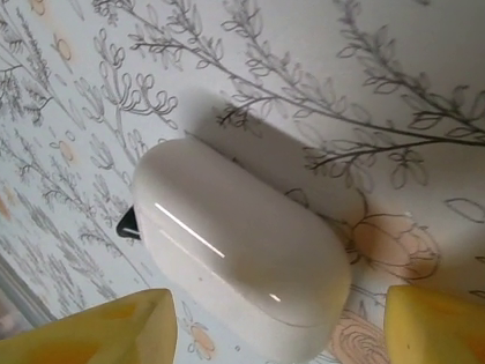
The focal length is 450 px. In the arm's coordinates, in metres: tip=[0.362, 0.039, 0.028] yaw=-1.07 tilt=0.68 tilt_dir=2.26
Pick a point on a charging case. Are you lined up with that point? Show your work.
Charging case: at (243, 246)
Where the gripper would land if lowered straight down: (280, 307)
Gap right in the picture ~ -0.009 m
Gap up in the picture ~ 0.013 m
Picture right, in the arm's axes = (cos(yaw), sin(yaw)) = (cos(-1.07), sin(-1.07)) = (0.480, -0.877)
Picture up, in the arm's axes = (-sin(yaw), cos(yaw)) = (0.877, 0.480)
Move = gap right * picture right + gap up * picture up = -0.009 * (0.480, -0.877) + 0.013 * (0.877, 0.480) = (0.007, 0.014) m
Goal = tip + move = (0.362, 0.039) + (0.007, 0.014) = (0.369, 0.053) m
Distance to move = sqrt(0.007**2 + 0.014**2) = 0.016 m
Lined up (within 0.02 m)? 0.016 < 0.02, so yes
